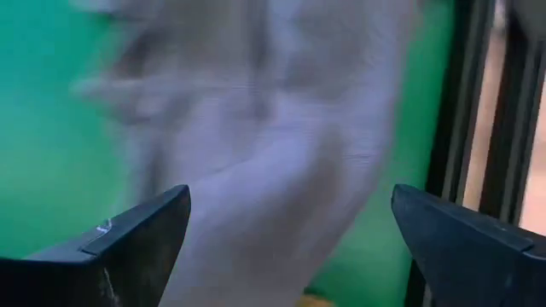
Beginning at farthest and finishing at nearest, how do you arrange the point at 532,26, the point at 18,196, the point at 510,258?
the point at 532,26
the point at 18,196
the point at 510,258

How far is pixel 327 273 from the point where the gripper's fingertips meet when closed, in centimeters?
14.6

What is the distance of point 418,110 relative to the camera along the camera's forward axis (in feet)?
0.782

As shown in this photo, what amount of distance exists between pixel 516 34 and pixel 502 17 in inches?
0.80

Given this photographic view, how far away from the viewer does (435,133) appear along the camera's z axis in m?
0.240

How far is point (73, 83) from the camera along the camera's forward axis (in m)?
0.203

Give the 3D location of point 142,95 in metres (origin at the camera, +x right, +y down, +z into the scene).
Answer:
(-0.097, -0.044, 0.205)

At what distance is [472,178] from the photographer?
0.784 ft

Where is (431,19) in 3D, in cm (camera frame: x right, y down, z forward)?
(13.8, -11.7, 23.9)

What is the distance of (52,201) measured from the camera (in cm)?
20.1

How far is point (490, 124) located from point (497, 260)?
23.2 cm

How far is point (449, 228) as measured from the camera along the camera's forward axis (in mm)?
79

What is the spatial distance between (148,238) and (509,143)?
30.0 cm

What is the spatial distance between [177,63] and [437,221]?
0.631 ft

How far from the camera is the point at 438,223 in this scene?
83mm

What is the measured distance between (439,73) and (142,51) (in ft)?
0.802

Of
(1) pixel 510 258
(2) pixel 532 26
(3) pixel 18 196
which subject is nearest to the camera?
(1) pixel 510 258

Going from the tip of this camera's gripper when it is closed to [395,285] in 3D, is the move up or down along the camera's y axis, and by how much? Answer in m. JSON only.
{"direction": "down", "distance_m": 0.094}

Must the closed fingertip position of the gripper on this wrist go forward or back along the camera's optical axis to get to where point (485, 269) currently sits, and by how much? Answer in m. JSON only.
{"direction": "back", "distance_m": 0.041}

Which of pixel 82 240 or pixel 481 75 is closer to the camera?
pixel 82 240

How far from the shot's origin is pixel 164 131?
20.6 centimetres

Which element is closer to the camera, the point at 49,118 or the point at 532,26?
the point at 49,118

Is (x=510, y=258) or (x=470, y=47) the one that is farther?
(x=470, y=47)

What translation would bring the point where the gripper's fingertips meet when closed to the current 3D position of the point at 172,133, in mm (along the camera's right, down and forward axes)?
(-84, -34, 97)

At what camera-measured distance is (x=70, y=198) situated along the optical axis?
203 millimetres

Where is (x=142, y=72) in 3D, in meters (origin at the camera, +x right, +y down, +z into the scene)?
(-0.096, -0.061, 0.205)

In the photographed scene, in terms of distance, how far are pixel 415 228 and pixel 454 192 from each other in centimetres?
17.3
